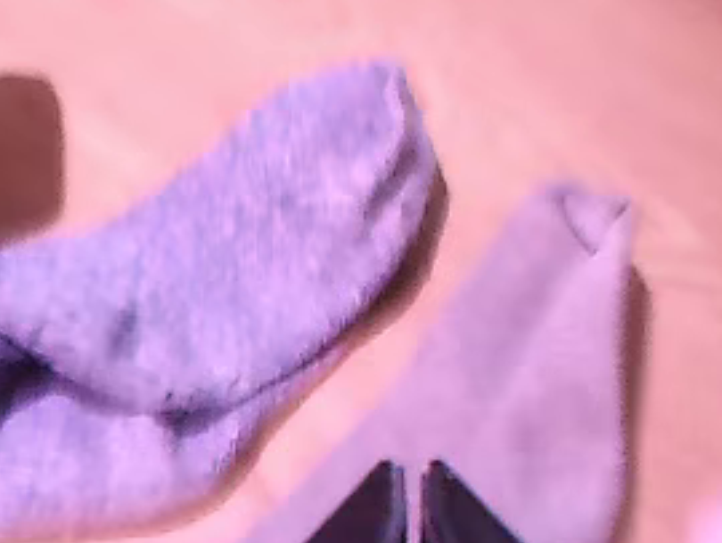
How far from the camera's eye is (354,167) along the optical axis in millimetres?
456

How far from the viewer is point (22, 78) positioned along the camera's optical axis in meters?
0.505

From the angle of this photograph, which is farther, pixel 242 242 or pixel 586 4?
pixel 586 4

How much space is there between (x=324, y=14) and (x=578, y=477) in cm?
26.0

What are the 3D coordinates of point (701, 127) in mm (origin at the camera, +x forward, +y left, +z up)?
(512, -146, 62)

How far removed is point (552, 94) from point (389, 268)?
0.130 m

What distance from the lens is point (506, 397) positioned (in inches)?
15.02

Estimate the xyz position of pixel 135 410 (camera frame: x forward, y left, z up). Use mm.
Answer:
(393, 73, -45)

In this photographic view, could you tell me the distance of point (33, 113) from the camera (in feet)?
1.621

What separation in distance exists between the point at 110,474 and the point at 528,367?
0.449 ft

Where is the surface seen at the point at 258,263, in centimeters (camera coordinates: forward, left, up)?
(43.6, 3.7, 0.3)

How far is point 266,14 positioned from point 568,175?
15.5 centimetres

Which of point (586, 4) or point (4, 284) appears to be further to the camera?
point (586, 4)

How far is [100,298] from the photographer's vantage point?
0.408 m

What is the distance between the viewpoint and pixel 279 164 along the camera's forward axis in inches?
17.99

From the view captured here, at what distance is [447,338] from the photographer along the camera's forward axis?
0.398m

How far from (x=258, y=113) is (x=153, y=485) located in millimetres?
147

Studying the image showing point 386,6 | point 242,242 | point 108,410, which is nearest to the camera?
point 108,410

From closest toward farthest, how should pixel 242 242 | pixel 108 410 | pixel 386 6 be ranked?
pixel 108 410 → pixel 242 242 → pixel 386 6

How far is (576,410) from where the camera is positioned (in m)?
0.376

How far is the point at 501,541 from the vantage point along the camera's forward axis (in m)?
0.110

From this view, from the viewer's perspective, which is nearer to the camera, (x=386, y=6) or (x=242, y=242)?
(x=242, y=242)

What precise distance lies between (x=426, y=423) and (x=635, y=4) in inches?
10.36
